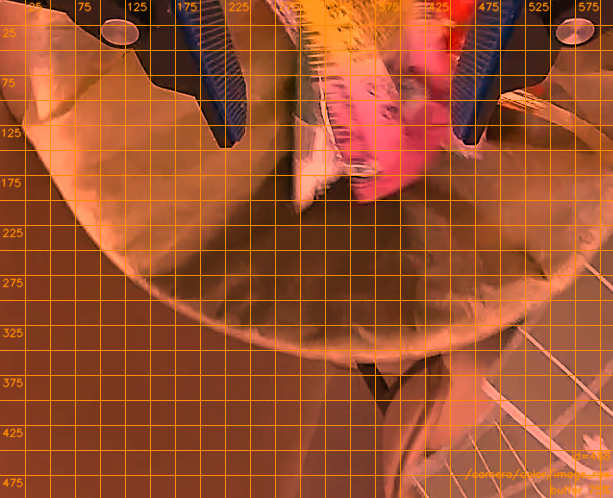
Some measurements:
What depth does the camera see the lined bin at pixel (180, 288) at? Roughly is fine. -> 20 cm
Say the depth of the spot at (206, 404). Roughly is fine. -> 39 cm
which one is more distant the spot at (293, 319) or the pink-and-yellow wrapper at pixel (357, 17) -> The spot at (293, 319)
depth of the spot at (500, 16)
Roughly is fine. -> 8 cm
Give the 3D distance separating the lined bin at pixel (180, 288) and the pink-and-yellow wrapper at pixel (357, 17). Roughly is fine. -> 12 cm
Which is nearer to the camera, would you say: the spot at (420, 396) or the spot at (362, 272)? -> The spot at (362, 272)
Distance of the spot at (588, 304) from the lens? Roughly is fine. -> 23 cm
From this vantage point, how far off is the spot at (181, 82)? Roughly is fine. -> 9 cm
